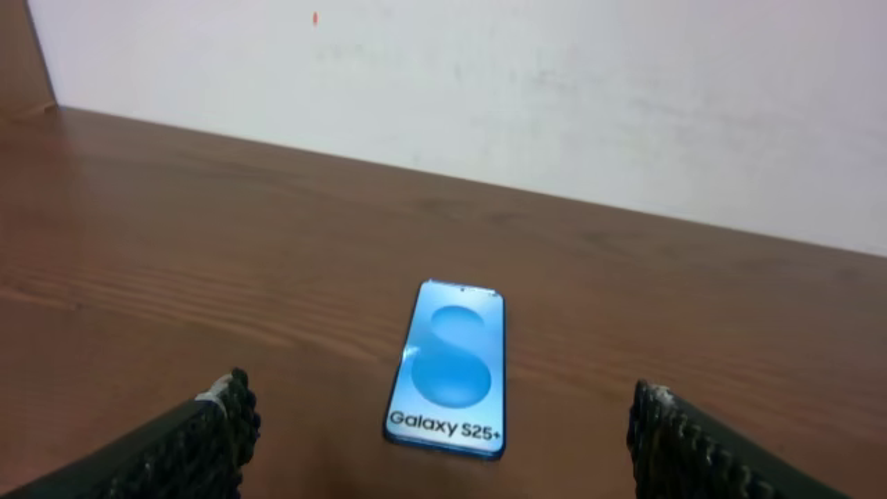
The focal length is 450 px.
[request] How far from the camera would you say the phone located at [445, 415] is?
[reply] Approx. 28.0 cm
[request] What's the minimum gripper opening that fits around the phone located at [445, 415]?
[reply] Approx. 7.3 cm
